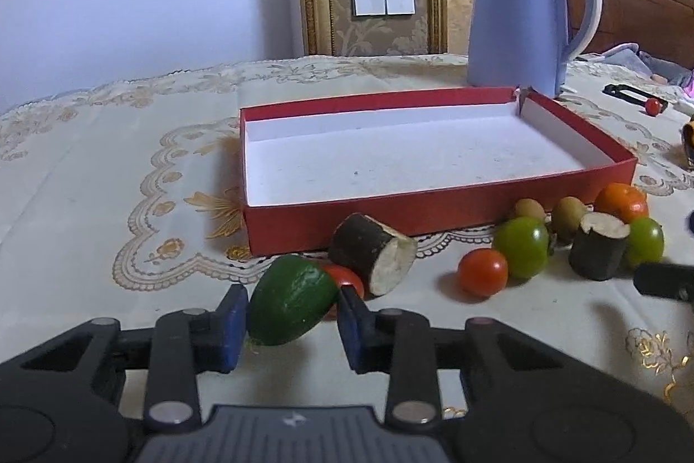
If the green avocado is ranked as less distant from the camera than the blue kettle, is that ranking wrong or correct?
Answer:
correct
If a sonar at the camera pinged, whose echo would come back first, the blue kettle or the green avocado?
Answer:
the green avocado
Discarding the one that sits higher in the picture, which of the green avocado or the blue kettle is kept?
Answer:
the green avocado
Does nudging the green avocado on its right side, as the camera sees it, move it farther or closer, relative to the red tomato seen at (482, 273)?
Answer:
farther
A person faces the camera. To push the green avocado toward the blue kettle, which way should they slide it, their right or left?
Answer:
left
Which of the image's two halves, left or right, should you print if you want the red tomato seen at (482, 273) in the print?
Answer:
right
